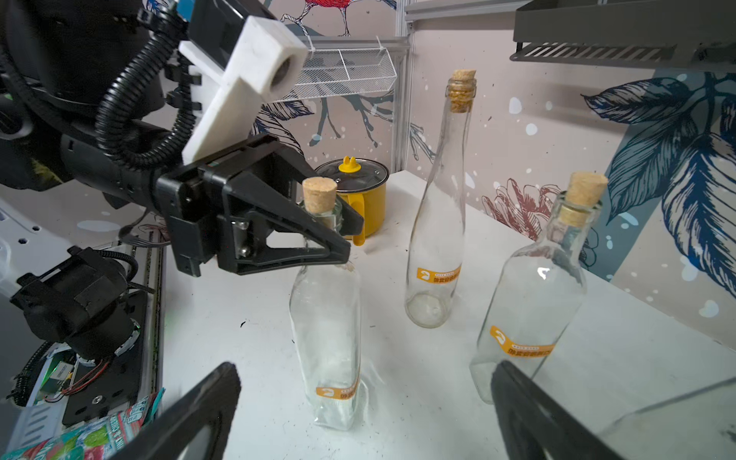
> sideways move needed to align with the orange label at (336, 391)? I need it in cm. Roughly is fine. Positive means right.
-3
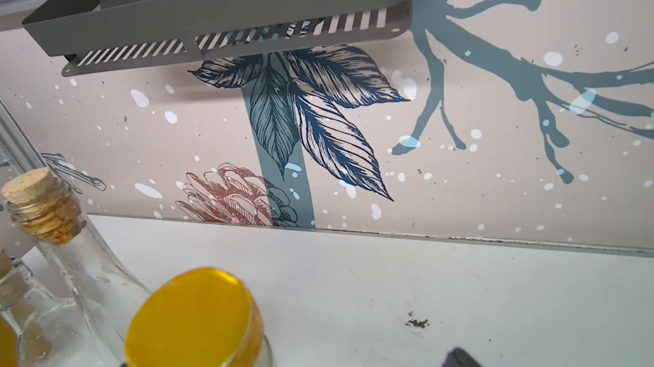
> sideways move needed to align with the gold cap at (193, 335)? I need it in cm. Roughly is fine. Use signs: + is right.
-2
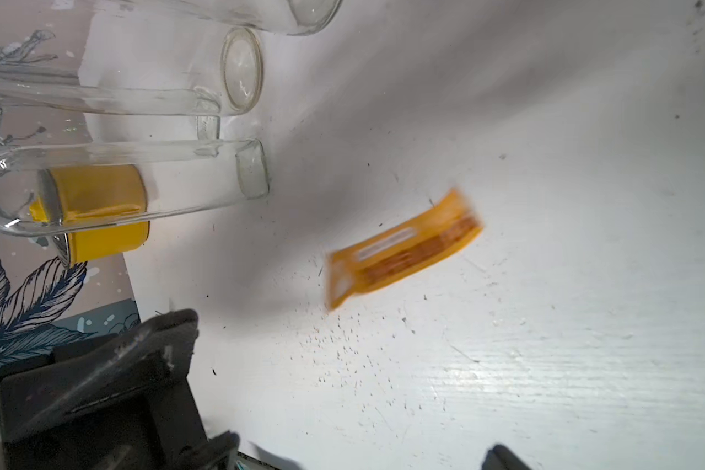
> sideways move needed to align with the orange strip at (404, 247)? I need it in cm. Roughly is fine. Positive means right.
+6
